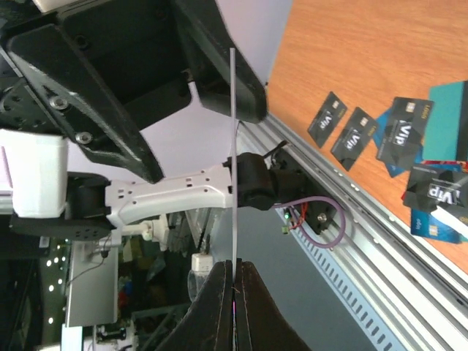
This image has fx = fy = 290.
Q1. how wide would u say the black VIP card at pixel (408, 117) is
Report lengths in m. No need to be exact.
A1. Something like 0.05 meters.

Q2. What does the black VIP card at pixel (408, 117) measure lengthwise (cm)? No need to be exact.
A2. around 8 centimeters

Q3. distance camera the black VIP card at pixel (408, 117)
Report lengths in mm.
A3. Estimated at 356 millimeters.

